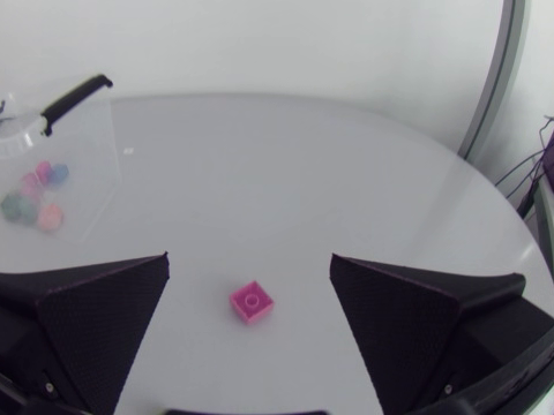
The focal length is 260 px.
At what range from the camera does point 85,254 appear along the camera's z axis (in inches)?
10.48

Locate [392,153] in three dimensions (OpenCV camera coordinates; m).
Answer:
(0.239, -0.106, 0.494)

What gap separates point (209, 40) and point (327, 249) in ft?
1.78

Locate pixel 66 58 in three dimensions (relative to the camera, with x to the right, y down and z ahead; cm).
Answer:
(-58.9, -42.2, 47.1)

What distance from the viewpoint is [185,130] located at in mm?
486

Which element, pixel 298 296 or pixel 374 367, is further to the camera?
pixel 298 296

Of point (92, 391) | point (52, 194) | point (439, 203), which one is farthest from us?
point (439, 203)

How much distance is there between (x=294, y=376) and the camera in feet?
0.69

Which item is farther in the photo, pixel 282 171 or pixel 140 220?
pixel 282 171

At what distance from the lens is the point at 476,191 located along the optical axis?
0.44m

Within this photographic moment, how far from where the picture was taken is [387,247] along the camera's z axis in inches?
12.86

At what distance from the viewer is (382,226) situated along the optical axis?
1.158 feet

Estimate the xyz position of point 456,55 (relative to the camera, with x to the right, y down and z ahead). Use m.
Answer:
(0.555, -0.438, 0.551)

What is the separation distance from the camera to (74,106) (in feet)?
0.63

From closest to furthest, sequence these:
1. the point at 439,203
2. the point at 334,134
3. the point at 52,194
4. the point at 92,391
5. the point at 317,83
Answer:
the point at 92,391 < the point at 52,194 < the point at 439,203 < the point at 334,134 < the point at 317,83

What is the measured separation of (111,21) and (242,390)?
77.8cm

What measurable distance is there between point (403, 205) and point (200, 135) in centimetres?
38.6

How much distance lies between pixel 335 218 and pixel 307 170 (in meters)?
0.11

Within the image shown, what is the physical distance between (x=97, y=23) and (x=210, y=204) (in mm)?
595

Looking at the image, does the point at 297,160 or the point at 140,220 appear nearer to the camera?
the point at 140,220

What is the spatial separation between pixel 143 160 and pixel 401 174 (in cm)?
46.2

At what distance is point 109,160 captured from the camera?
1.044 feet

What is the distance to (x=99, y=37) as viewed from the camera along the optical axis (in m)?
0.46
